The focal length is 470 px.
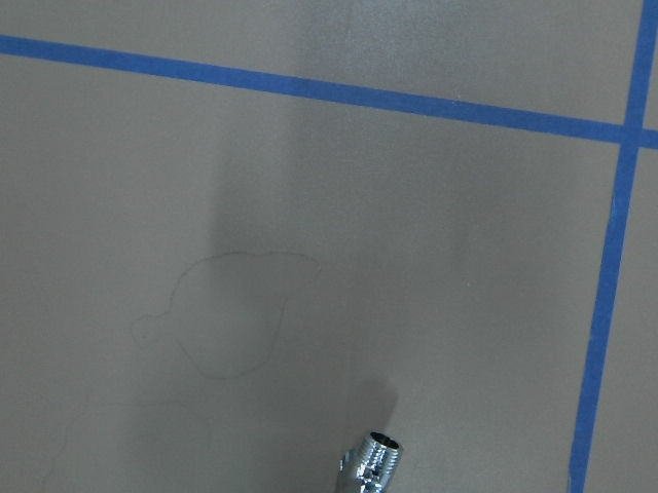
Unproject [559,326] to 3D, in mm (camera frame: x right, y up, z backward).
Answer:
(124, -44, -254)

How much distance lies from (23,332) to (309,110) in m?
0.201

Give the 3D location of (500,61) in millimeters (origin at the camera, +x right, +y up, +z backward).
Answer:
(91, 98, -253)

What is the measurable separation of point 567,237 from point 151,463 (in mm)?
258

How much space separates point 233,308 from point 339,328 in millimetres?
59

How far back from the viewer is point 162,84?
0.851 ft

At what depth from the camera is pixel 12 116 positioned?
262 mm

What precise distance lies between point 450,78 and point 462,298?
118mm

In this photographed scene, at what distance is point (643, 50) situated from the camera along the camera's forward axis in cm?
25.1

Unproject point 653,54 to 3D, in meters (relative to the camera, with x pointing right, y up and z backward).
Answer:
(0.172, 0.101, -0.251)

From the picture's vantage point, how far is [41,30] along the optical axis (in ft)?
0.856

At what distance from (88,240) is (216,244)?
0.071 metres

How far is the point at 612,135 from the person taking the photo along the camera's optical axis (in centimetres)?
25.2

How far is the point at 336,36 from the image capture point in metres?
0.256

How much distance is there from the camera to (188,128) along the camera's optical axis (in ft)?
0.851

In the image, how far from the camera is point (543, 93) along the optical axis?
0.829ft

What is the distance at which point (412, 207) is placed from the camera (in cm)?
25.6

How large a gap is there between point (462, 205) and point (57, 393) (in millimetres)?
246
